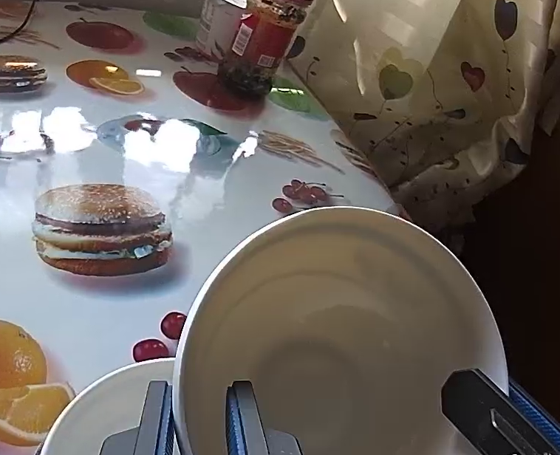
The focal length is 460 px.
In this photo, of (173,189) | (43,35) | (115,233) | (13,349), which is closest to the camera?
(13,349)

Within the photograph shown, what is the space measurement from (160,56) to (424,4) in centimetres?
35.8

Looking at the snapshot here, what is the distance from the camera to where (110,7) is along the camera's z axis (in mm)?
552

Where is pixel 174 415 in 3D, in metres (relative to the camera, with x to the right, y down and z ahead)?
(-0.024, 0.044, 0.098)

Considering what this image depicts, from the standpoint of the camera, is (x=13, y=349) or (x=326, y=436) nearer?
(x=326, y=436)

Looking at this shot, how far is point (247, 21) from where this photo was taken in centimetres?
44.5

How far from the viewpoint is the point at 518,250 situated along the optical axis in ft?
3.08

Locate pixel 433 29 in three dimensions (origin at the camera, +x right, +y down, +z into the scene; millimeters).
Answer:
(221, -275, 564)

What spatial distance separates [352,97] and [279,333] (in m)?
0.56

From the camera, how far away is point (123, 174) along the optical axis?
32.8 centimetres

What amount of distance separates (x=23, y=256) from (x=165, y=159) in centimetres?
15.2

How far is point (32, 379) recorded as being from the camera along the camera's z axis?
0.644 feet

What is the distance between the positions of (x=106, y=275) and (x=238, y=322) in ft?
0.50

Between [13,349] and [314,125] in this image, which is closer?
[13,349]

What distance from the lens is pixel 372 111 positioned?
0.66 metres

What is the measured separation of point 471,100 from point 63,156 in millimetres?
626

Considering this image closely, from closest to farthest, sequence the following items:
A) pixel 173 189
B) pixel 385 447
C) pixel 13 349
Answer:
pixel 385 447
pixel 13 349
pixel 173 189

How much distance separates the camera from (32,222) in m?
0.26

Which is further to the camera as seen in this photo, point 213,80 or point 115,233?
point 213,80

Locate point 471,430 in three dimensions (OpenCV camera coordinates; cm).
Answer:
(6.8, 6.5, 13.3)

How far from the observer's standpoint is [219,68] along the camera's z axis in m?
0.50

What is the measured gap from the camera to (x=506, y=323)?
0.95 meters

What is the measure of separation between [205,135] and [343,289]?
0.29 m
